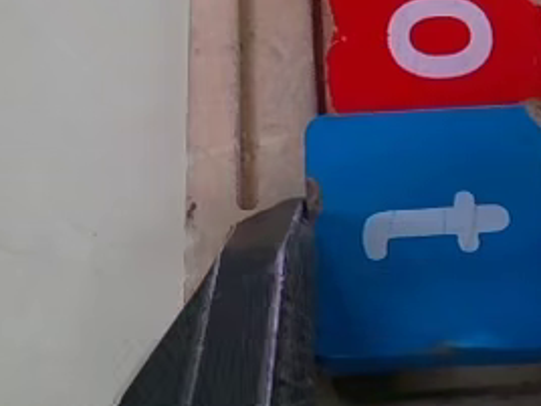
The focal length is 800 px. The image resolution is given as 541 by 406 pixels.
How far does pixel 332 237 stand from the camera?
94 mm

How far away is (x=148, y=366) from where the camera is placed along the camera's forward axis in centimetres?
6.9

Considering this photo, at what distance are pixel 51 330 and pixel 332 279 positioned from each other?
47 millimetres

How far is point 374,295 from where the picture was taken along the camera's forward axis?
0.091 meters

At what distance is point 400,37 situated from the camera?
10.4cm

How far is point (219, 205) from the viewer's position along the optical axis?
0.366 feet

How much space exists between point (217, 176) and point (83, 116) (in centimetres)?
2.9

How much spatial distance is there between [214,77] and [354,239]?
0.122ft

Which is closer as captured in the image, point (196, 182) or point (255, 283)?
point (255, 283)

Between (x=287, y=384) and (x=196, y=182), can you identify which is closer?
(x=287, y=384)

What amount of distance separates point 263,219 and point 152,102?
0.042 m

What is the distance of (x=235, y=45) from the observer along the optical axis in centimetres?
11.8

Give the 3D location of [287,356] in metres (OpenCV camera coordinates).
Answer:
(0.002, 0.013, 0.070)

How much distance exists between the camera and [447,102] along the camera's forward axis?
99 mm

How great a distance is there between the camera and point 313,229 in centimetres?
9.5

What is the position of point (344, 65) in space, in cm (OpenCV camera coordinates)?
(1.0, -1.8, 10.4)

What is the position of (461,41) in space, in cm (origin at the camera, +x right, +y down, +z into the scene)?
(2.5, -2.1, 10.2)

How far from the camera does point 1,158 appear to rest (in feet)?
0.425

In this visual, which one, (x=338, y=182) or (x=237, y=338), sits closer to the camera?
(x=237, y=338)

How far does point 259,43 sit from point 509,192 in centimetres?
4.6

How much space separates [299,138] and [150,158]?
25 mm
